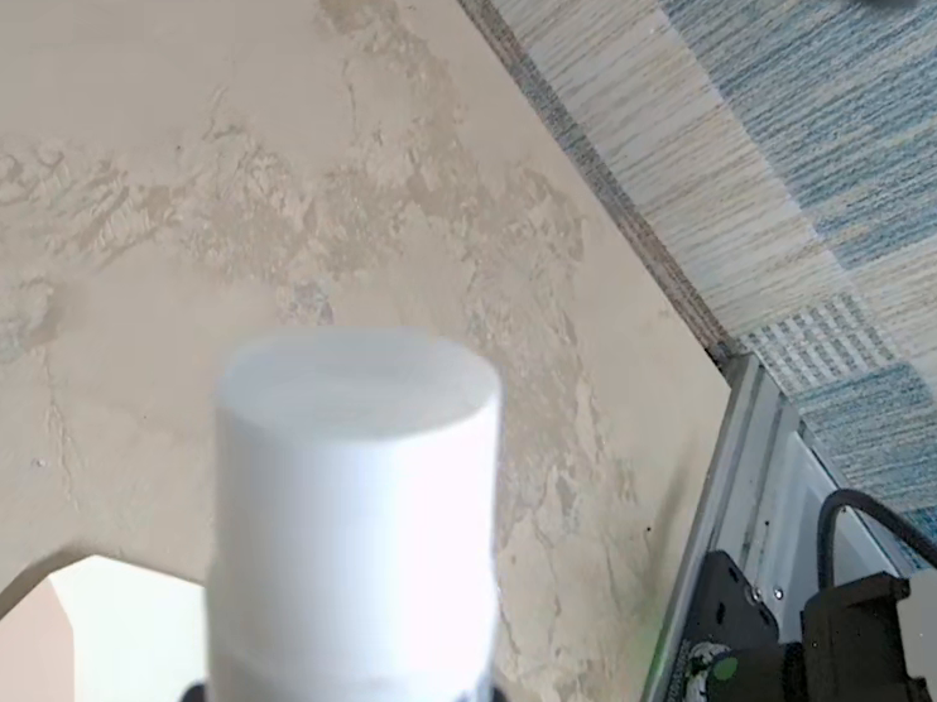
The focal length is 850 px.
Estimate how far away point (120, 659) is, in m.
0.31
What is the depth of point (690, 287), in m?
0.74
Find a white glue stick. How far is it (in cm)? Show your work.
Location: (350, 594)
Opposite edges: (209, 680), (488, 683)
Span in pixels = sqrt((488 - 209)**2 + (683 - 680)**2) = 279 px
True span ~ 2.2 cm
Distance from the camera = focal length * true span / span in pixels = 850 * 2.2 / 279 = 6.7 cm
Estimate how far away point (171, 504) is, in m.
0.36
